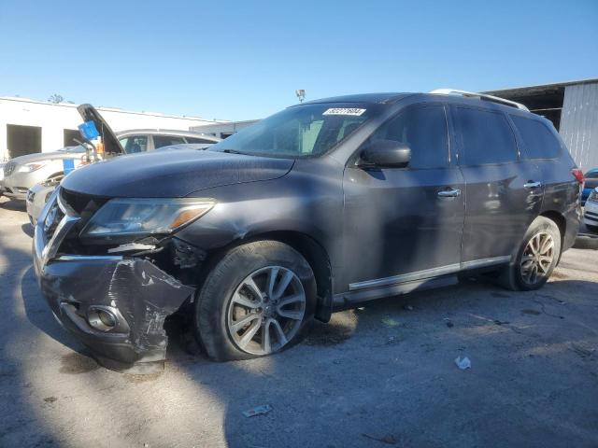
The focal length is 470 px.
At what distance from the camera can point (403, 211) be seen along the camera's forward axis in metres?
3.34

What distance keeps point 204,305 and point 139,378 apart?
0.58 metres

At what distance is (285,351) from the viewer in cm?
305

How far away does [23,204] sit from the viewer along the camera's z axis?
1002 centimetres

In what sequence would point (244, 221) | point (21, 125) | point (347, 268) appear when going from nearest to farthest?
point (244, 221) → point (347, 268) → point (21, 125)

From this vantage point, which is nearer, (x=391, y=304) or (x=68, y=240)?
(x=68, y=240)

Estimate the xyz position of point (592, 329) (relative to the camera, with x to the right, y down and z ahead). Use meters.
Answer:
(2.36, 0.84, 3.77)

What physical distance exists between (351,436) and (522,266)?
10.2 ft

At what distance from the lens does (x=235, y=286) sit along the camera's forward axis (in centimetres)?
271

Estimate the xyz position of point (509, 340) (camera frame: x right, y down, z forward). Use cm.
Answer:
(155, 85, 345)

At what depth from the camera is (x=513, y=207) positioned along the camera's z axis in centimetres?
416

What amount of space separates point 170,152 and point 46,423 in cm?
187

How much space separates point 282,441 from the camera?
217 centimetres

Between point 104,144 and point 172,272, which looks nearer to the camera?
point 172,272

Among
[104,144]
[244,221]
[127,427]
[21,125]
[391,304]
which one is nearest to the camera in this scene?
[127,427]

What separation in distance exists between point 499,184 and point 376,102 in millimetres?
1345

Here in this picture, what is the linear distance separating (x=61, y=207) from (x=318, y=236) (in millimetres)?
1580

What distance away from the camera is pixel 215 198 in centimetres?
261

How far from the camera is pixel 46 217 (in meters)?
3.10

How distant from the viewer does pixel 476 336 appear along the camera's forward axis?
11.5 ft

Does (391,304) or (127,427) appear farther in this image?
(391,304)

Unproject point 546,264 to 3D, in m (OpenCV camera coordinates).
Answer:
(2.53, 0.42, 4.81)

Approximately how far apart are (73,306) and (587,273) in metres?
5.62
